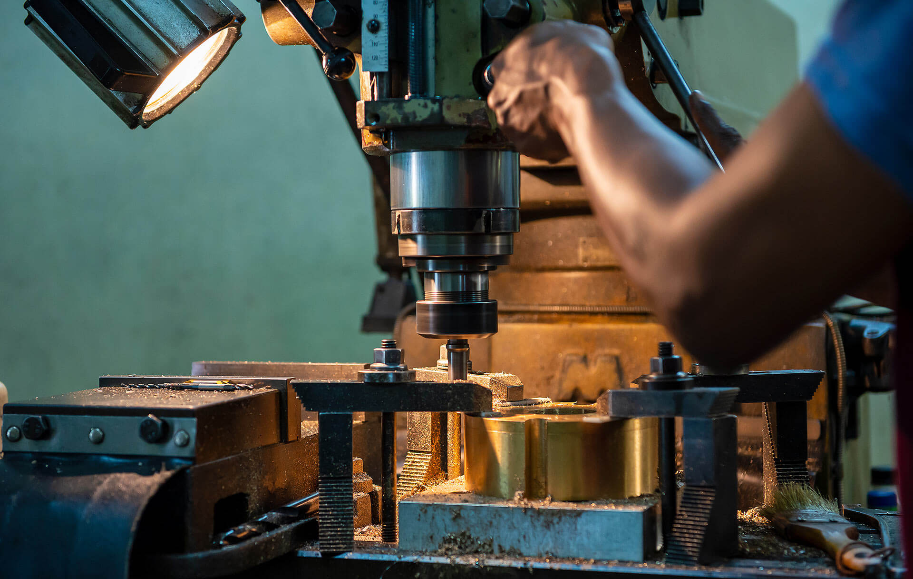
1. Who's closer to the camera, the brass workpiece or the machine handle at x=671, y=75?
The brass workpiece
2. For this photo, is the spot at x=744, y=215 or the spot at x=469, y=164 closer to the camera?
The spot at x=744, y=215
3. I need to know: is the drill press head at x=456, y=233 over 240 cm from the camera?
No
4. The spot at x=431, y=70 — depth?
105.7 cm
